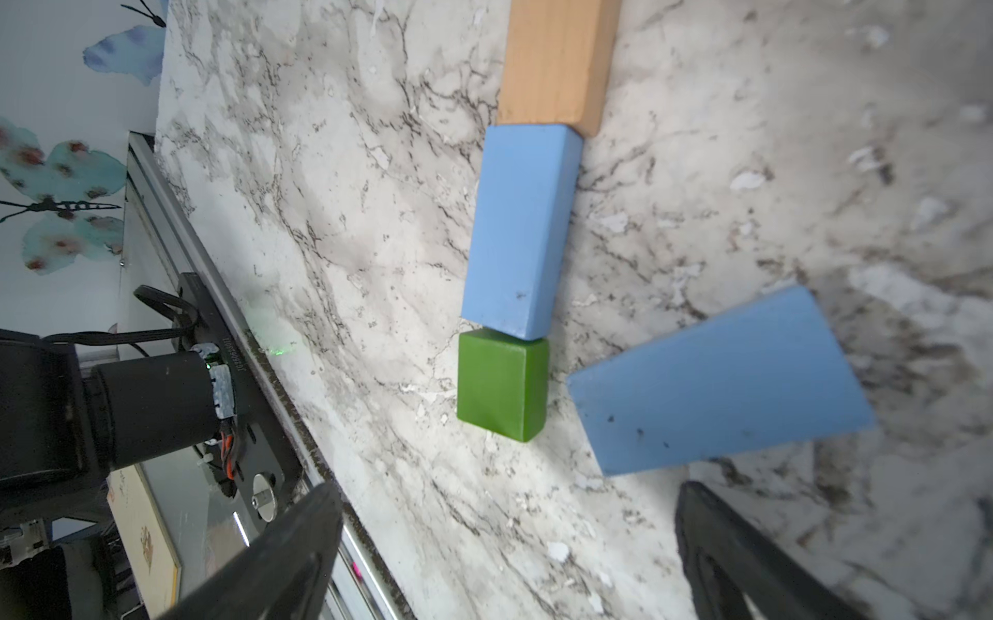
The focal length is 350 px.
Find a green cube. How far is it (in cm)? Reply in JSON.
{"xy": [503, 383], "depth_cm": 11.6}
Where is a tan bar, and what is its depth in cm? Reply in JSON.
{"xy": [558, 59], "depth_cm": 9.8}
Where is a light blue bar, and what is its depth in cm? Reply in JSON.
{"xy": [523, 231], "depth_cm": 10.8}
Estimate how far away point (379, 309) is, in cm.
17.2
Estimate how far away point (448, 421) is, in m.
0.153
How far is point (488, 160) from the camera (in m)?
0.113
